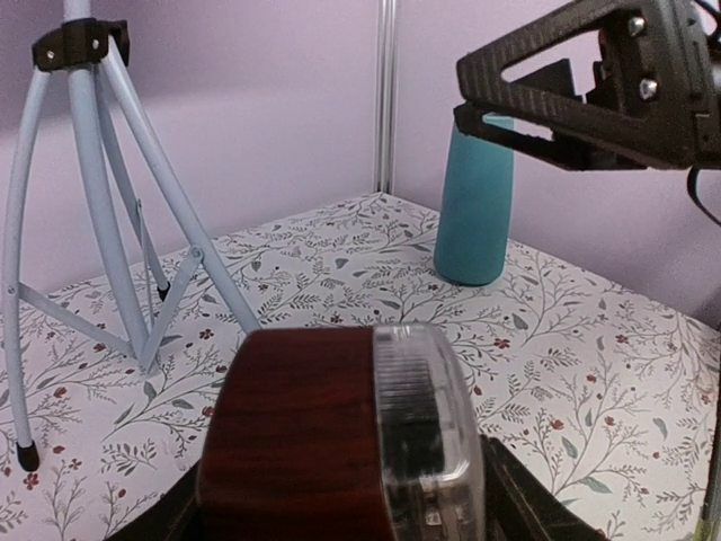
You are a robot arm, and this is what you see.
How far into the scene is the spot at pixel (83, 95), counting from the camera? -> 190 mm
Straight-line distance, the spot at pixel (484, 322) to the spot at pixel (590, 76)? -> 417 mm
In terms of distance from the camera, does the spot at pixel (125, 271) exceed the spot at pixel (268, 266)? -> No
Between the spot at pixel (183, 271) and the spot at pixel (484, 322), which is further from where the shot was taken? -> The spot at pixel (484, 322)
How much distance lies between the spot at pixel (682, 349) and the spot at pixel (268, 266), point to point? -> 562 mm
